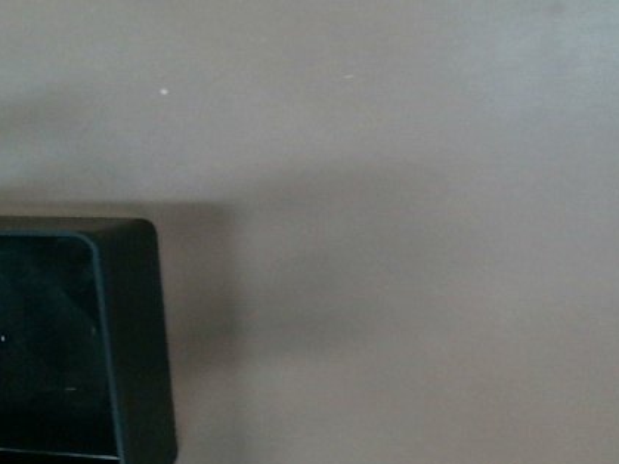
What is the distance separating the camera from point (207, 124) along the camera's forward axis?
17.38 inches

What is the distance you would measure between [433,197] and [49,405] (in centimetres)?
36.5

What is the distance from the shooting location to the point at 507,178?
40.2 centimetres

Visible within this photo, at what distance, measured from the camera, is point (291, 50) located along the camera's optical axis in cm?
41.8

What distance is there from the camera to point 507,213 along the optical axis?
407 mm

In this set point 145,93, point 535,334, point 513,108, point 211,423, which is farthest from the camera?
point 211,423

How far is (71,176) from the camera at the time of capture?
0.474 m

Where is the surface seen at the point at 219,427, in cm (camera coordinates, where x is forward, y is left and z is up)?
(49.0, 7.7, -17.0)

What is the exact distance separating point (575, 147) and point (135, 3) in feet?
1.085

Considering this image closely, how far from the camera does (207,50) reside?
0.431 m

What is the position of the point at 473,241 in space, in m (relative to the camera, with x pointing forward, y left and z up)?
(0.416, -0.122, -0.007)

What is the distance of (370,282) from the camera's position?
439mm

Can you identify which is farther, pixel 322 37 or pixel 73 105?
pixel 73 105

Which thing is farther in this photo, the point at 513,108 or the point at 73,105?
the point at 73,105

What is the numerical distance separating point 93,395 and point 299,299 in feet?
0.633

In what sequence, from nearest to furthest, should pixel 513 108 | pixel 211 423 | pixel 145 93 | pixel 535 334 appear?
pixel 513 108
pixel 535 334
pixel 145 93
pixel 211 423

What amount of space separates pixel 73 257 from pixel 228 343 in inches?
5.42

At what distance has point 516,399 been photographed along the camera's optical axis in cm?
43.1

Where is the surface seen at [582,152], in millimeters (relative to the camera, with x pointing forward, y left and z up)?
(388, -191, 55)

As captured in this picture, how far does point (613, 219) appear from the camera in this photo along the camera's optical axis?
39.1cm

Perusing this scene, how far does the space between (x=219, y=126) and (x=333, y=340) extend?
0.186 metres

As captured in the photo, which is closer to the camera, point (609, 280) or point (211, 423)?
point (609, 280)

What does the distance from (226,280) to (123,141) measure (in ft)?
0.435
